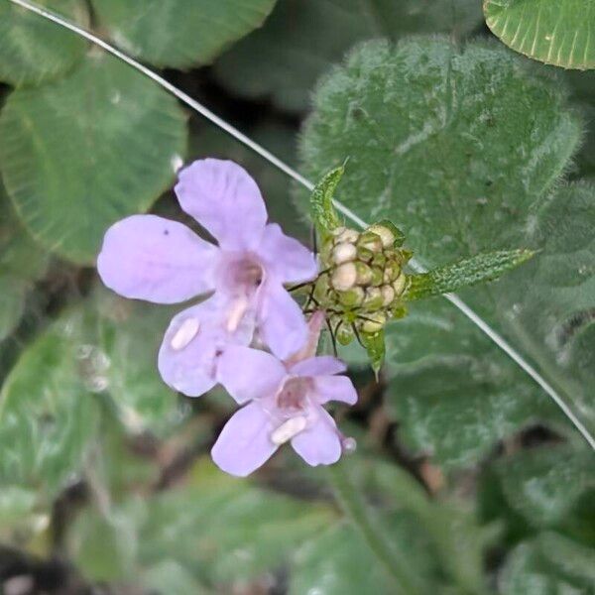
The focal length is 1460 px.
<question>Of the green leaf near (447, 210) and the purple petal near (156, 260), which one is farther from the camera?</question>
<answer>green leaf</answer>
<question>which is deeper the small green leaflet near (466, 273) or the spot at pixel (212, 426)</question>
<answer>spot at pixel (212, 426)</answer>
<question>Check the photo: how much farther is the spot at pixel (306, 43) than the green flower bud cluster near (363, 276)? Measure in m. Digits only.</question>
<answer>0.036</answer>
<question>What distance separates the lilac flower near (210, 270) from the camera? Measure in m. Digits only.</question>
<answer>0.093</answer>
